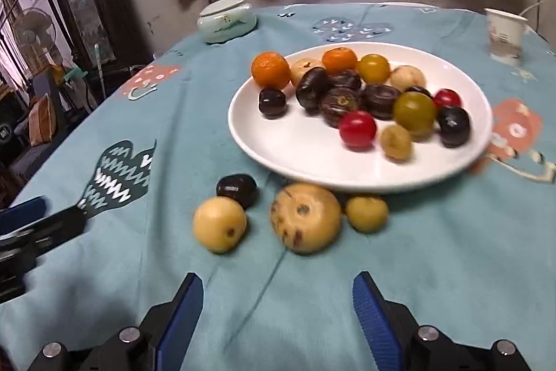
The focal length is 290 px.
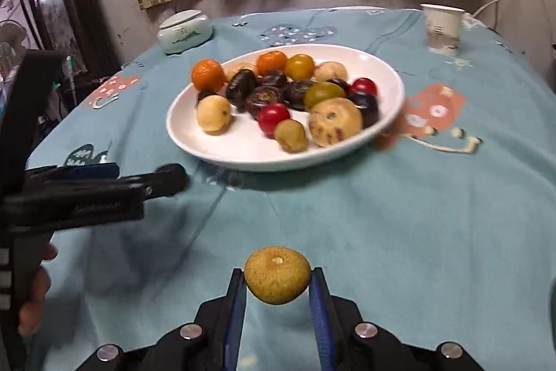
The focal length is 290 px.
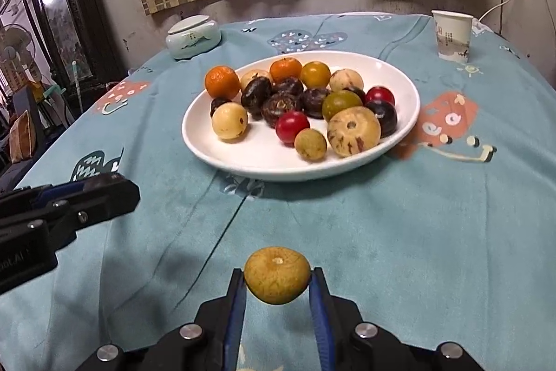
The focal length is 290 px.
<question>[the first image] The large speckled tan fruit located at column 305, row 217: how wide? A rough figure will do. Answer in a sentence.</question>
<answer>To grasp the large speckled tan fruit located at column 305, row 217, the gripper must open about 5 centimetres.</answer>
